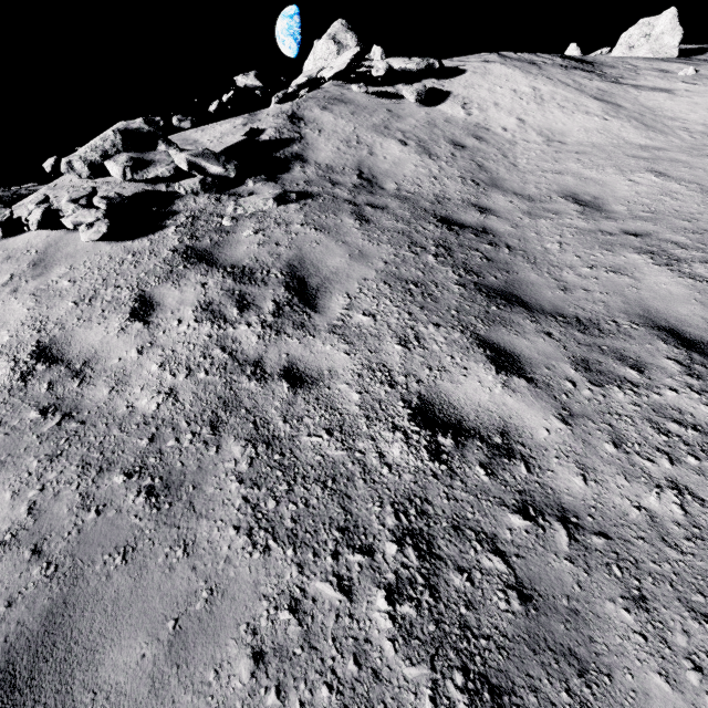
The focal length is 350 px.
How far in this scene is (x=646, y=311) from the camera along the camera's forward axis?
160 inches

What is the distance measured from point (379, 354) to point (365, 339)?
10.6 inches

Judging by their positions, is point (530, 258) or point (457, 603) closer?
point (457, 603)

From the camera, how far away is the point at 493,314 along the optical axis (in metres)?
4.03

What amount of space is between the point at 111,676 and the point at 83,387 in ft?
8.45

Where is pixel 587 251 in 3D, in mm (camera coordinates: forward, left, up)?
(5246, -3467, 1516)

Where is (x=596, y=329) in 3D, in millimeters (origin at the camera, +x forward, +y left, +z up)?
(3887, -2666, 273)

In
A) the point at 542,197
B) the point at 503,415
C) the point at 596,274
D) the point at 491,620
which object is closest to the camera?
the point at 491,620

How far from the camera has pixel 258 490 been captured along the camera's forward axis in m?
2.58

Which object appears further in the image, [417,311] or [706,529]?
[417,311]

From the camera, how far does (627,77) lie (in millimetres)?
13016

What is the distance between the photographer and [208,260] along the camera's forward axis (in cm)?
501

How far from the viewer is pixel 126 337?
396 cm

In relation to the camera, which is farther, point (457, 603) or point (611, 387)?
point (611, 387)

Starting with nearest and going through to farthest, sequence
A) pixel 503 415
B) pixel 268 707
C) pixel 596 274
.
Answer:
pixel 268 707, pixel 503 415, pixel 596 274

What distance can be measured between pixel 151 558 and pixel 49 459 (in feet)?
4.57

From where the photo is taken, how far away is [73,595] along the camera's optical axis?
2.07 metres

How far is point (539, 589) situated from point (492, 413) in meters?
1.28

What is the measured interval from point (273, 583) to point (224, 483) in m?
0.83

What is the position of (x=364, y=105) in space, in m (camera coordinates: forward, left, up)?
(10.55, -0.31, 7.40)

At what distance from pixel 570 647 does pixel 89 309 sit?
18.0 ft

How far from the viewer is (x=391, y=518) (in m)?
2.40

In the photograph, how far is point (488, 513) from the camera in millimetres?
2410
